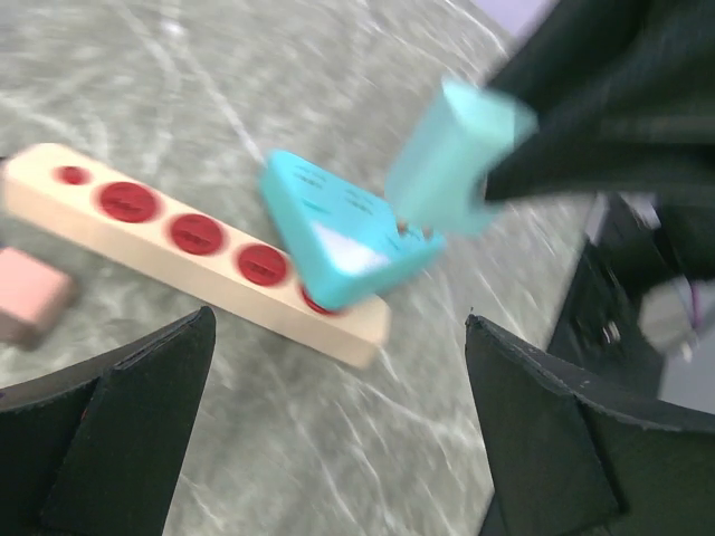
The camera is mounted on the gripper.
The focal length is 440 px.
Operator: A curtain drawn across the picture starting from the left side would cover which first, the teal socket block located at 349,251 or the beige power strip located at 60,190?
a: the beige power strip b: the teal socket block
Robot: a
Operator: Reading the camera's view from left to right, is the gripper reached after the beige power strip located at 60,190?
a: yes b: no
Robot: a
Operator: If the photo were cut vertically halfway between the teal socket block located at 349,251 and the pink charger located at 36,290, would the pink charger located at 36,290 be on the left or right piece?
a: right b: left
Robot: b
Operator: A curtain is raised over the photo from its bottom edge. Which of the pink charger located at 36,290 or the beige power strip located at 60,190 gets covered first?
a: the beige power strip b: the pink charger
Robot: b
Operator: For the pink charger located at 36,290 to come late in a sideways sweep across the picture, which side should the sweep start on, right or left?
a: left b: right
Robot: b
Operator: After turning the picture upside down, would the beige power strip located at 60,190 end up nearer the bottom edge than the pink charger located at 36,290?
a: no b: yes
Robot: b
